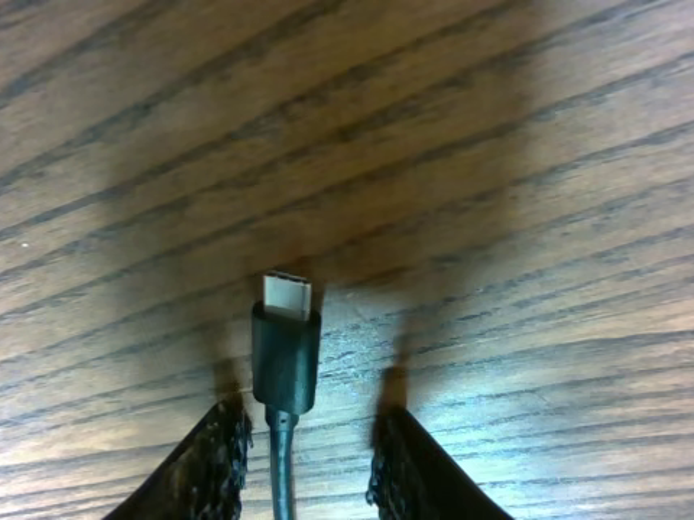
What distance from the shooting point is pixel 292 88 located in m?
0.068

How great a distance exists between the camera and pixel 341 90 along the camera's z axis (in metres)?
0.069

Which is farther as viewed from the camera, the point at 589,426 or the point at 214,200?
the point at 589,426

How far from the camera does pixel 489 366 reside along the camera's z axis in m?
0.091

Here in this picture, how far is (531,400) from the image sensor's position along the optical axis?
0.095m

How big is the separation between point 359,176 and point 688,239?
2.15 inches

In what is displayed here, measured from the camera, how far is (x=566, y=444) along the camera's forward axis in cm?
10.0

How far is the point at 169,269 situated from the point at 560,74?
70mm

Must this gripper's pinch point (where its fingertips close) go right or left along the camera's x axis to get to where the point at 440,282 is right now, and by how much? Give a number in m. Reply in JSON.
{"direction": "right", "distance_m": 0.022}

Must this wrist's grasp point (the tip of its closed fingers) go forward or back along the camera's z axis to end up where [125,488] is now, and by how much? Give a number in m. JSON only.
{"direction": "forward", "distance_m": 0.017}

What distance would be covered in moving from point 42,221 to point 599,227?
0.311ft

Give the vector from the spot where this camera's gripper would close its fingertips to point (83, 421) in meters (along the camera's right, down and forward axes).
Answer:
(-0.054, 0.002, 0.007)

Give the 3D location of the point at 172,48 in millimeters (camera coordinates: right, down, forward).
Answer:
(-25, -31, 66)

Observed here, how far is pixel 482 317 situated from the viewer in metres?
0.086

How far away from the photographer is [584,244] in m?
0.079

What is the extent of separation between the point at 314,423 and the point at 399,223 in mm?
49

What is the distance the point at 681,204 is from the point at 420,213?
4.1 cm

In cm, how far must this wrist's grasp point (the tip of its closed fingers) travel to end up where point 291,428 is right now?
0.6

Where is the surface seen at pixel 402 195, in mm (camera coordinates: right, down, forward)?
(9, -10, 76)

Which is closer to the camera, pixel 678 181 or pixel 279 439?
pixel 678 181

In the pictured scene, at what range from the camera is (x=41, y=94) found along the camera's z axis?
70 millimetres

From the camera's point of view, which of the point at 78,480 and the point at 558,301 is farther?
the point at 78,480

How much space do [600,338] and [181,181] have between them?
7.9 centimetres

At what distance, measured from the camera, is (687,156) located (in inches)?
2.86

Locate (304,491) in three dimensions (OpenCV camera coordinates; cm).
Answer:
(-1.0, 5.5, 11.0)
